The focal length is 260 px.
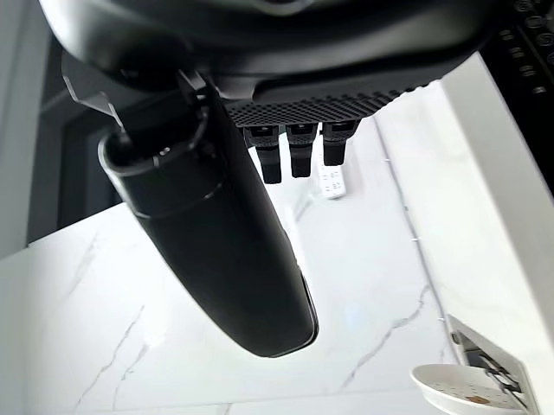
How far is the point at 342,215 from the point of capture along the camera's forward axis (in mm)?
783

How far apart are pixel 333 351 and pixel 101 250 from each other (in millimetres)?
995

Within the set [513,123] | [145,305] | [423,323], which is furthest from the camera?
[145,305]

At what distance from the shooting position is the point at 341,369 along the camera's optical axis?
70.3 centimetres

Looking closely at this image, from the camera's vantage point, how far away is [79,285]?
1.11 metres

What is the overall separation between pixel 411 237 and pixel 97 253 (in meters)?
1.19

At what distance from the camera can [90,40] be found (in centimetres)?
4.8

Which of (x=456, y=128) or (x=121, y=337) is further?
(x=121, y=337)

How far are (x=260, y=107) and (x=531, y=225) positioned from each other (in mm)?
287

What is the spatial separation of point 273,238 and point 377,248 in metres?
0.72

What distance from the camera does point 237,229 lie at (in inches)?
2.46

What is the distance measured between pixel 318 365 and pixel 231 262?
2.574ft

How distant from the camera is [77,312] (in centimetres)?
108.3

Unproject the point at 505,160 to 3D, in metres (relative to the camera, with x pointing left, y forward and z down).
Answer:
(-0.218, 0.248, -0.053)

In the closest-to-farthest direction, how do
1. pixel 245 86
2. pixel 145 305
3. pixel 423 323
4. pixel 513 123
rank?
pixel 245 86, pixel 513 123, pixel 423 323, pixel 145 305

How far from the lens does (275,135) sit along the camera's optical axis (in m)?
0.12

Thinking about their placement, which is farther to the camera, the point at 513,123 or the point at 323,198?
the point at 323,198

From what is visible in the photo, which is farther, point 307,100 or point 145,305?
point 145,305

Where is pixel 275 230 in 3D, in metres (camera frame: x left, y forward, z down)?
(0.000, 0.072, 0.004)

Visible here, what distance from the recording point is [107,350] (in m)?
0.99

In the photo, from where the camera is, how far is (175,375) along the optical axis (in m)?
0.86

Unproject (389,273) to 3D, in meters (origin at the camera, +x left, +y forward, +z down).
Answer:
(-0.306, 0.708, 0.158)
